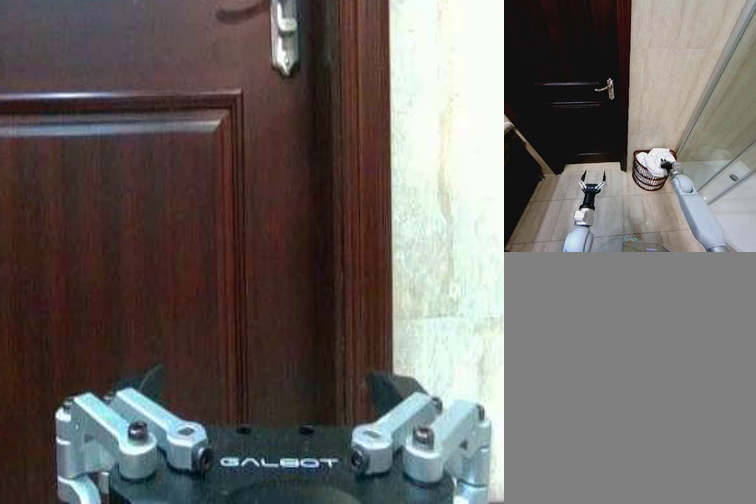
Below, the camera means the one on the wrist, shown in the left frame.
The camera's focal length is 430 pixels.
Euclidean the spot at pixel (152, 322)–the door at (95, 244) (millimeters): 129
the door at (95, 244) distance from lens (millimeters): 655
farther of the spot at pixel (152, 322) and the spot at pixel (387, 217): spot at pixel (152, 322)
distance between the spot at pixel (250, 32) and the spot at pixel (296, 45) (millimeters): 74
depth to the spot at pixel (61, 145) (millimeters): 643
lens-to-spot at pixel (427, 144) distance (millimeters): 598
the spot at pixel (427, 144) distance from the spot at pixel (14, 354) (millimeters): 663
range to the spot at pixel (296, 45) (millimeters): 661
